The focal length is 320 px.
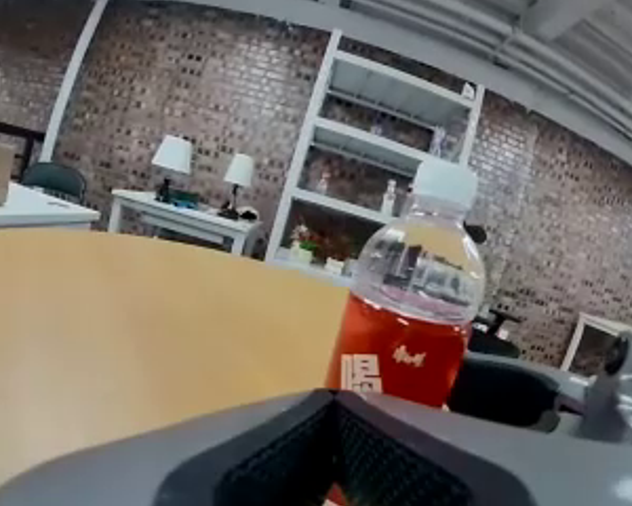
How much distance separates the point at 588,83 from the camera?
176.8 centimetres

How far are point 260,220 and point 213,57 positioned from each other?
135.0 cm

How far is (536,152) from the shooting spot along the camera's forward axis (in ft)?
7.477

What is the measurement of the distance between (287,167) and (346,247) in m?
0.883

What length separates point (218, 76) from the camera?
7.195 feet

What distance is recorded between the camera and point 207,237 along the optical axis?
169.7 centimetres

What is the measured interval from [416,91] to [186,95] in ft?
5.614

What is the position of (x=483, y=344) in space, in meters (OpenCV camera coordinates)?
(1.035, 0.582, 1.786)

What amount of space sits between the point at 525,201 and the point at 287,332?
2.634m

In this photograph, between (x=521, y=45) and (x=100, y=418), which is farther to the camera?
(x=521, y=45)

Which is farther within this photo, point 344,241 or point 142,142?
point 142,142

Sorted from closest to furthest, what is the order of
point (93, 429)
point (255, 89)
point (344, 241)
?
1. point (93, 429)
2. point (344, 241)
3. point (255, 89)

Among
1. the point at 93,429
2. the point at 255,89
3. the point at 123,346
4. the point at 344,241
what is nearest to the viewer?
the point at 93,429

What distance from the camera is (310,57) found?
2198 millimetres

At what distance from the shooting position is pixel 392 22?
2135 mm

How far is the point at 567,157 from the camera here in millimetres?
2282

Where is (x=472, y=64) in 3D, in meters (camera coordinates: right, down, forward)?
(1.293, -1.555, 2.175)

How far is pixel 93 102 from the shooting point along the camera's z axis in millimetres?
2166

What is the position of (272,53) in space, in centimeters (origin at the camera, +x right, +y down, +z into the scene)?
(-34.8, -154.8, 218.4)

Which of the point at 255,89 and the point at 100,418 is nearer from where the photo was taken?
the point at 100,418

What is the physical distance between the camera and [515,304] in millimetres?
2451

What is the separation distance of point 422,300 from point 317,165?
228.0 centimetres

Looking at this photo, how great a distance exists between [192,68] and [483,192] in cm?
253.0
